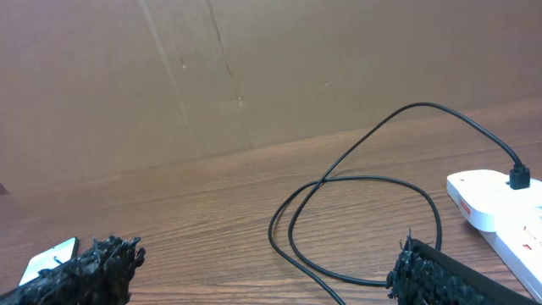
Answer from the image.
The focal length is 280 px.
For avoiding the strip seen at (490, 199), which lateral direction is correct for the gripper?
(a) left
(b) right
a
Suppose the gripper extends 6.6 cm forward. Do the fingertips end up beyond the point level with the plug seen at (519, 177)?
(a) Yes
(b) No
b
Which horizontal direction in the frame should the gripper slide to get away from the plug seen at (519, 177)?
(a) left
(b) right
a
Quick check: if the gripper pushes 37 cm straight ahead, do the fingertips stop short of the strip seen at (490, 199)?
(a) No
(b) Yes
a
